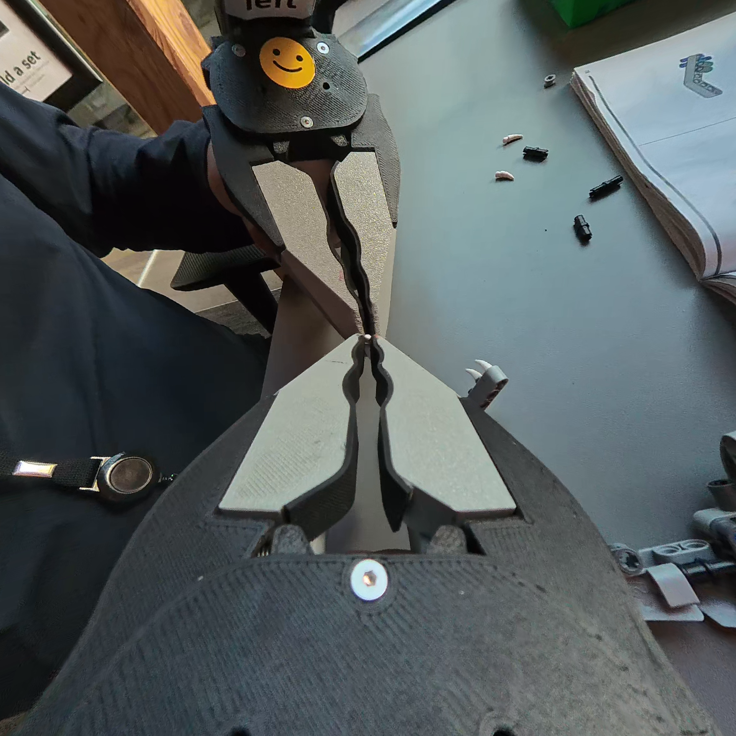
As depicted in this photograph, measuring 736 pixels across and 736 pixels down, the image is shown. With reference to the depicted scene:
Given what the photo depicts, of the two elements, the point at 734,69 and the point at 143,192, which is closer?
the point at 734,69

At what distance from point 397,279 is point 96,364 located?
218 mm

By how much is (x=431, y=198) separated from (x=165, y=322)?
251mm

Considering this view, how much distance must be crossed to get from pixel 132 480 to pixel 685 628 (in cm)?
26.7

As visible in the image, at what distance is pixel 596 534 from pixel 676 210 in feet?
0.570

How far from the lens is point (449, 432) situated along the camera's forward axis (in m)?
0.083

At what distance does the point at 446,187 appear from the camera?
234mm

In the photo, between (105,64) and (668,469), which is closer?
(668,469)

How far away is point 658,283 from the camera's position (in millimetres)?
149

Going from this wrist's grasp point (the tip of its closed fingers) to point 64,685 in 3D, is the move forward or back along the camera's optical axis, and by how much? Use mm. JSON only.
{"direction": "back", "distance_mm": 110}

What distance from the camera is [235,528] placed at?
61 millimetres

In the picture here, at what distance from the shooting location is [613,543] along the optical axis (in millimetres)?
115

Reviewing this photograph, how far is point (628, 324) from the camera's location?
0.146m

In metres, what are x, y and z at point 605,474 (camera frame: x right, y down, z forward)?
(0.096, 0.043, 0.125)

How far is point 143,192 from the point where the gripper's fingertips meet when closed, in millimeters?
272

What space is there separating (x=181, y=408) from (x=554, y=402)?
9.85 inches

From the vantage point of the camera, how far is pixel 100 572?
0.187 metres

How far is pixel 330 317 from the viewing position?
15.3 cm

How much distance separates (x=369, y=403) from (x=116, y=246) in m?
0.331

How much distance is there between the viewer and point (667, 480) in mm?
117

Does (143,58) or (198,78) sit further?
(198,78)

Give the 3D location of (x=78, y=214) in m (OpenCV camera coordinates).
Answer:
(-0.257, -0.136, 0.274)

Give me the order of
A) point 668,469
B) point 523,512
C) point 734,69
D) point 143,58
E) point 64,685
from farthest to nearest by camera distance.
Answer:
point 143,58, point 734,69, point 668,469, point 523,512, point 64,685

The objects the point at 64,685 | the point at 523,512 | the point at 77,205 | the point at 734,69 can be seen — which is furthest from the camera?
the point at 77,205

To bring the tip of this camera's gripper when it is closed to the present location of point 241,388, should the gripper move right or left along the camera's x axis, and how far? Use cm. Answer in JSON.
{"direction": "left", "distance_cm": 11.8}

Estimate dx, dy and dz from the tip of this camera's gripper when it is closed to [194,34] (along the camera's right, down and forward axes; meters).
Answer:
(-0.393, -0.740, 0.546)

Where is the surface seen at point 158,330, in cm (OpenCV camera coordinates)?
(-18.0, -3.2, 26.5)
